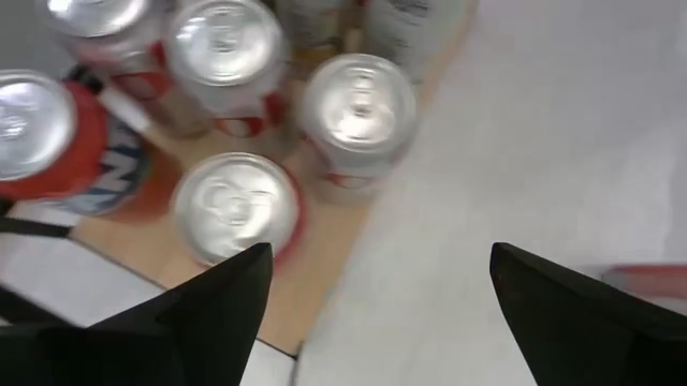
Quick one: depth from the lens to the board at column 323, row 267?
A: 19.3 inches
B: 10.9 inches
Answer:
B
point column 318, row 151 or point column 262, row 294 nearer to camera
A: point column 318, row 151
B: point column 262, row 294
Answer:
B
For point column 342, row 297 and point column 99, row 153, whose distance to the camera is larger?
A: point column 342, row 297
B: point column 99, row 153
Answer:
A
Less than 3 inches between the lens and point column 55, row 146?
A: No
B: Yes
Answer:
A
